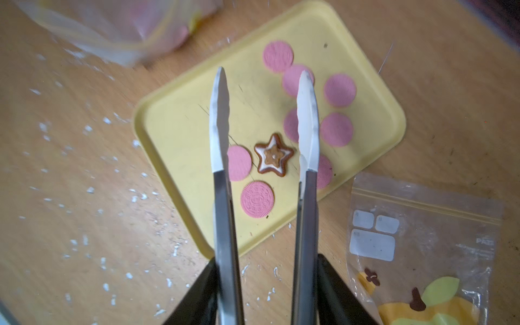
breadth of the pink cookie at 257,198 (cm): 4
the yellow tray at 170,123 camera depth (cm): 24
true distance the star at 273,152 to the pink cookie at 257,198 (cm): 6
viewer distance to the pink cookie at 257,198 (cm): 23
